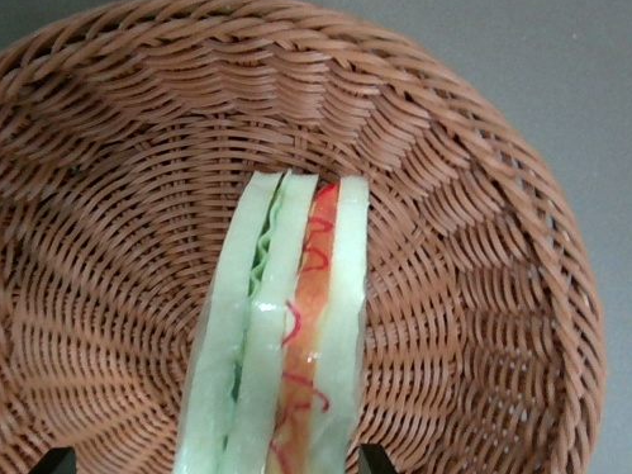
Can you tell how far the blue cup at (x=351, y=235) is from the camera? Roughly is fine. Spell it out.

not in the image

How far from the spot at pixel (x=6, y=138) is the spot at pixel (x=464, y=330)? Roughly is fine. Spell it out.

twenty centimetres

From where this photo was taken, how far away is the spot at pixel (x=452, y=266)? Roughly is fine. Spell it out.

twenty-two centimetres

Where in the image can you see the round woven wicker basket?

(x=43, y=264)

